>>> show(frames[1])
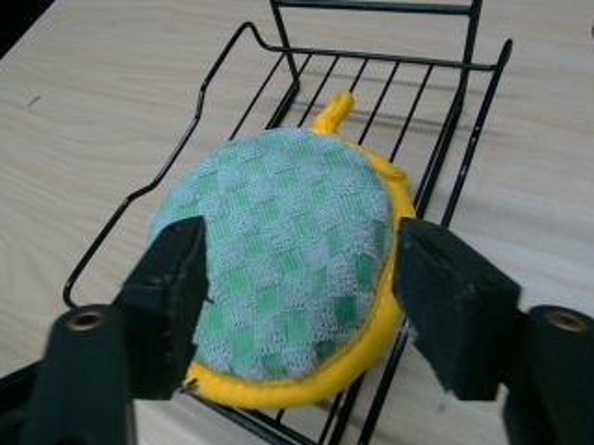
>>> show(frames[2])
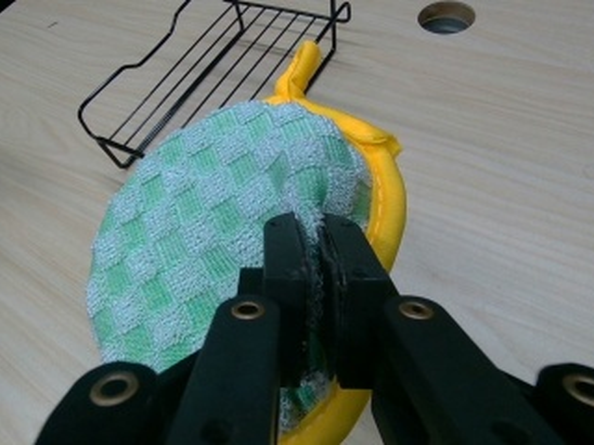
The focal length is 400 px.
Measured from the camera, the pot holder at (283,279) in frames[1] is 143 millimetres away.
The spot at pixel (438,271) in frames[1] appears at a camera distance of 79 millimetres.
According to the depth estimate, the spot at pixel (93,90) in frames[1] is 344 millimetres from the camera.
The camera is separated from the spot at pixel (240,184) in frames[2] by 136 millimetres.
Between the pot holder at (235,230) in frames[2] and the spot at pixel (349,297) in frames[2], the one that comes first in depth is the spot at pixel (349,297) in frames[2].
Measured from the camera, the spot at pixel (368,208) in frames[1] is 152 millimetres away.
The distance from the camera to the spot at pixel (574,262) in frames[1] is 185 millimetres.
